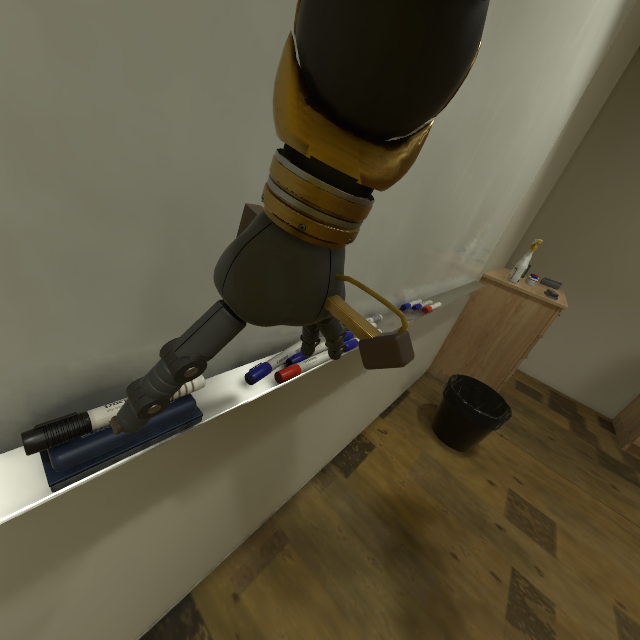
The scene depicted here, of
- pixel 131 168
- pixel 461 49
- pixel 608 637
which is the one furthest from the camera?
pixel 608 637

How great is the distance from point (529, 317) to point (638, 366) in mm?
1305

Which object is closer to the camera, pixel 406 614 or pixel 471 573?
pixel 406 614

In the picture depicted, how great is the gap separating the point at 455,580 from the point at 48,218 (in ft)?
4.425

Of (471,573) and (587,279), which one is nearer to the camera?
(471,573)

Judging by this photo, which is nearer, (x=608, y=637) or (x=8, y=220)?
(x=8, y=220)

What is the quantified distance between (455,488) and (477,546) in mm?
219

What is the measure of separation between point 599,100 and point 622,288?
1.285 m

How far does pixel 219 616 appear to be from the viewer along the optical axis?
0.694 meters

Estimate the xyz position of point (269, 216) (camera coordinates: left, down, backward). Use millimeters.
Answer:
(27, -56, -145)

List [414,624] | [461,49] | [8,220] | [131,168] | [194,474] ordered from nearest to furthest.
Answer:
[461,49]
[8,220]
[131,168]
[194,474]
[414,624]

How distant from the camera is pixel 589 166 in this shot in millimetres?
2006

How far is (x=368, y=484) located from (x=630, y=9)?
7.047 feet

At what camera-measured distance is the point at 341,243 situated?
0.484 ft

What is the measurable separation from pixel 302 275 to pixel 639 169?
2.970 metres

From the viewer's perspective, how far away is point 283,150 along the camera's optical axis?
13.7cm

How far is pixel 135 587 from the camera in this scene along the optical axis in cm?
50.8

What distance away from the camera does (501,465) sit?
141.9 cm

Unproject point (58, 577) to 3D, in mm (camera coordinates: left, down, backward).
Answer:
(341, 335, -352)

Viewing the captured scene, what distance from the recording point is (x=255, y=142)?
250 millimetres

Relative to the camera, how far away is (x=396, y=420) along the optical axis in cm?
149.6

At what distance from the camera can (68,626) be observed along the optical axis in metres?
0.419

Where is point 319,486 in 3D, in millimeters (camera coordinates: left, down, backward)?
(2, 651, -1058)
